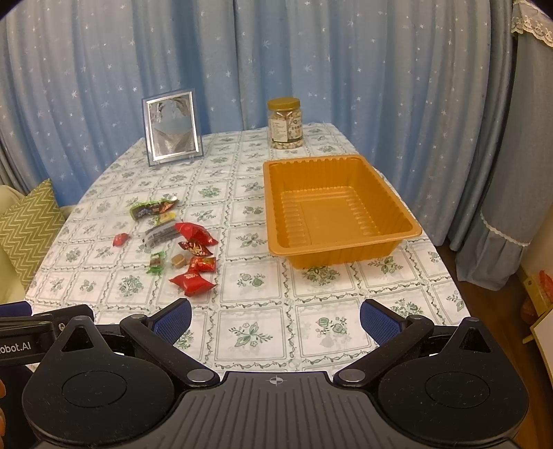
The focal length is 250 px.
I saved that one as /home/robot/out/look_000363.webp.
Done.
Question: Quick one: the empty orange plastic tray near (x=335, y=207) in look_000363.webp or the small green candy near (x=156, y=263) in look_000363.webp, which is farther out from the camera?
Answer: The empty orange plastic tray is farther.

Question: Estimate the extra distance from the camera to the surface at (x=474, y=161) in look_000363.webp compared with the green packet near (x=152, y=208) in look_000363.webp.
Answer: The gap is 0.507 m.

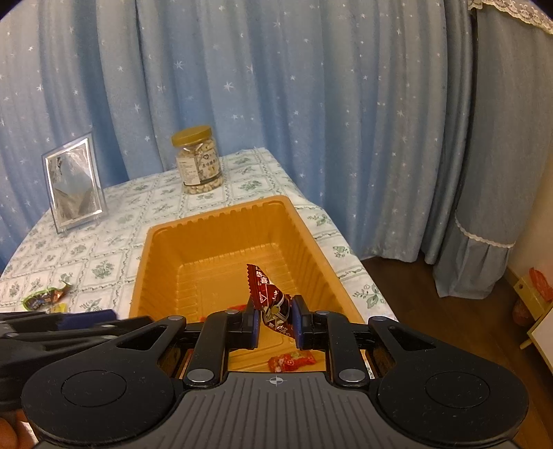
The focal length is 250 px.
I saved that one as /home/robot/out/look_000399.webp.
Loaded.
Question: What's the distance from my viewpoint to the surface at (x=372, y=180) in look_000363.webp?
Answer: The camera is 0.456 m from the surface at (x=372, y=180) in look_000363.webp.

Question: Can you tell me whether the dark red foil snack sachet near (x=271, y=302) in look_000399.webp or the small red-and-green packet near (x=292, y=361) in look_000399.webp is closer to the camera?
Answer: The dark red foil snack sachet is closer.

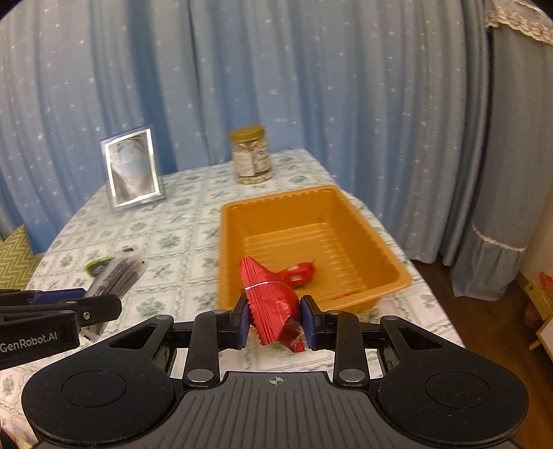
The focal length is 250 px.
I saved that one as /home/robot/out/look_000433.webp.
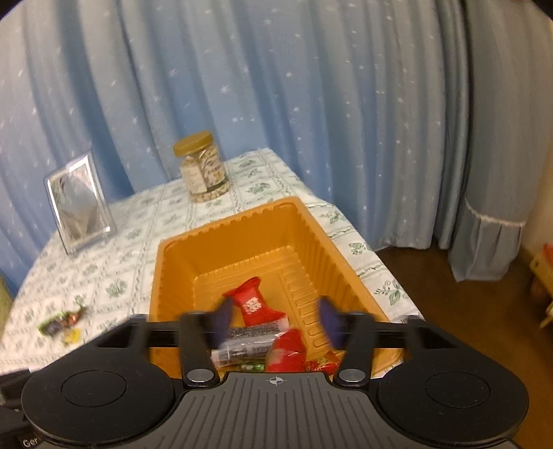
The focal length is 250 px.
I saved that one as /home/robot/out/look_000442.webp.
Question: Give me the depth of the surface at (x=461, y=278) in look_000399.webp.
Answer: It's 1.024 m away.

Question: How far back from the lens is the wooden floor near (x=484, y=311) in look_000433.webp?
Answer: I'd estimate 1.022 m.

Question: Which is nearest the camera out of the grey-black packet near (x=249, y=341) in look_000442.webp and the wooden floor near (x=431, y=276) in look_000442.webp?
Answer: Pretty sure it's the grey-black packet.

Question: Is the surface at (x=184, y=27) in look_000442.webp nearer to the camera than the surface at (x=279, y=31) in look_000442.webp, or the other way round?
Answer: Should be the surface at (x=184, y=27) in look_000442.webp.

